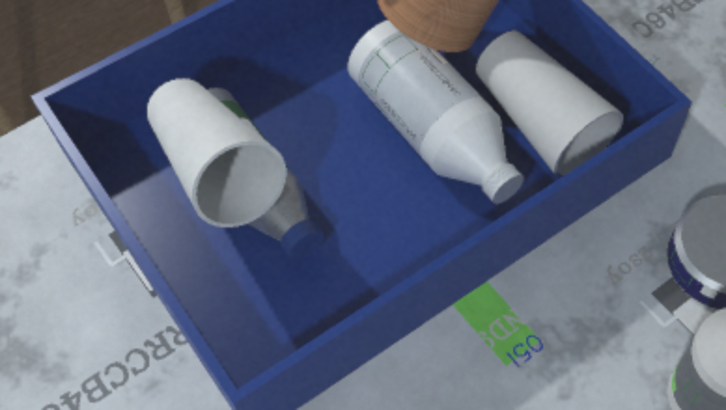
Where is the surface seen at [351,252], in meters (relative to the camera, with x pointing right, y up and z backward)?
(-0.008, -0.037, -0.745)

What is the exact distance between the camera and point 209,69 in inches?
32.79

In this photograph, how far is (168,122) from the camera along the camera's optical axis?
2.268 ft

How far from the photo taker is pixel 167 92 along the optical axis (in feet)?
2.341

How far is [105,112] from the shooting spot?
2.617 feet

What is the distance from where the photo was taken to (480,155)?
2.371ft

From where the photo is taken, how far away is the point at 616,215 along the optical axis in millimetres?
752

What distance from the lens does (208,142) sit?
2.131 ft

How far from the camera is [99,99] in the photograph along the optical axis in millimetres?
783

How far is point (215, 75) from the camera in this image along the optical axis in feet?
2.763

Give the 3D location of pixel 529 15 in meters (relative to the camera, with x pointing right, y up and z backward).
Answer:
(0.146, 0.167, -0.842)

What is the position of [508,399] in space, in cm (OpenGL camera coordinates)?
(10.4, -13.9, -68.0)
